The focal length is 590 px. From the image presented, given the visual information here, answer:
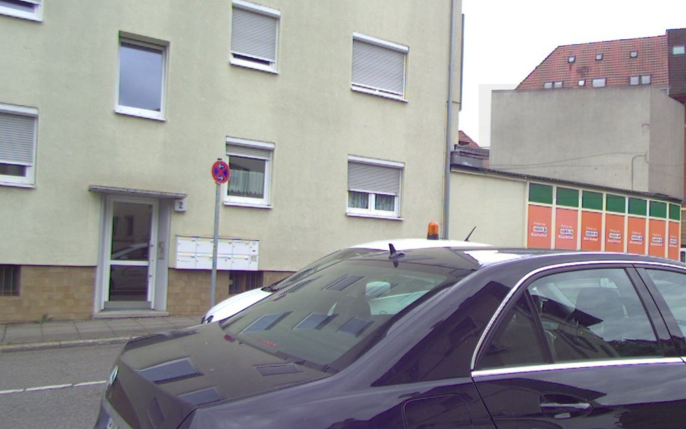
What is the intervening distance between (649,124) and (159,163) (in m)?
45.9

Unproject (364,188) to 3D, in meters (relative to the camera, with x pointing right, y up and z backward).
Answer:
(0.56, 0.62, -14.73)

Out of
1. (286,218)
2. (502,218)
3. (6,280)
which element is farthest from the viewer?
(502,218)

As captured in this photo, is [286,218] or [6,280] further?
[286,218]

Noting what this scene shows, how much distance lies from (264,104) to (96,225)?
4.25 m

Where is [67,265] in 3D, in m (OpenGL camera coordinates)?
(-5.10, -0.93, -11.43)

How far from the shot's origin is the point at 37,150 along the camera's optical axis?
11.3 metres

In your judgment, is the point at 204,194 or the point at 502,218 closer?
the point at 204,194

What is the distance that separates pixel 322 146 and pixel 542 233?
761 centimetres

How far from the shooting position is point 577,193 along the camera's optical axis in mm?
18015

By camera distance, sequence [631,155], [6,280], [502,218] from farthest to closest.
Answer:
[631,155] → [502,218] → [6,280]

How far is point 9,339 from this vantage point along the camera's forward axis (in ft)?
29.9

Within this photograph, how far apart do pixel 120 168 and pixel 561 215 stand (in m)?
12.5

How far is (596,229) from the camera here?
18440mm

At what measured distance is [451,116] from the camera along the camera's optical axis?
15.8 metres

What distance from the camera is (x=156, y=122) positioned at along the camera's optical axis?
481 inches

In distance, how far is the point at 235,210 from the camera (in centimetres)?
1291

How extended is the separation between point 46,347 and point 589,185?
15.6m

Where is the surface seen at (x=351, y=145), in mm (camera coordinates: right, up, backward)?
(246, 1607, -14285)

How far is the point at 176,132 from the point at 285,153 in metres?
2.38

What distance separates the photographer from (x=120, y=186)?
37.8 feet

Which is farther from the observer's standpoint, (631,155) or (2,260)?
(631,155)

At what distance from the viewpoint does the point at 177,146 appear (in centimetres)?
1241
